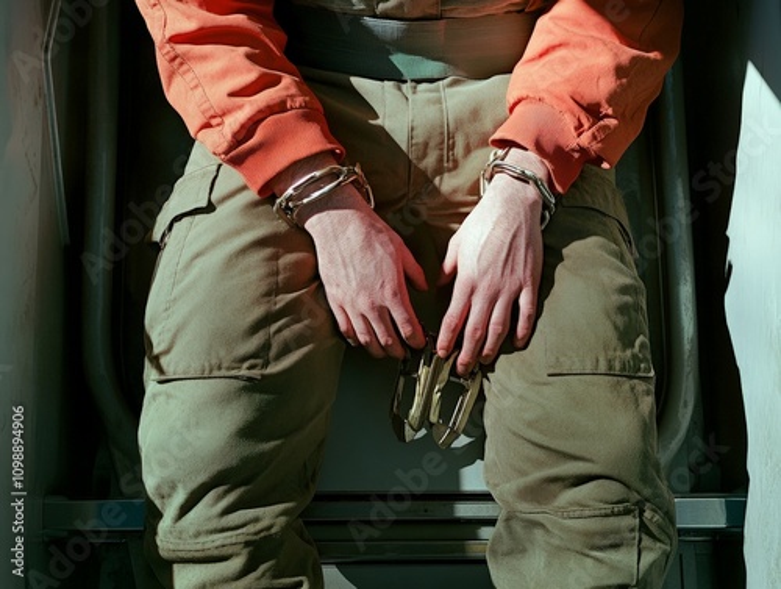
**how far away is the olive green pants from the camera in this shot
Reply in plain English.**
The range from the camera to the olive green pants is 5.4 feet.

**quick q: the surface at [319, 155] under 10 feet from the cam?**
yep

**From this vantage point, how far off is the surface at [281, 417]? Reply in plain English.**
The surface at [281, 417] lies at roughly 5.3 feet from the camera.

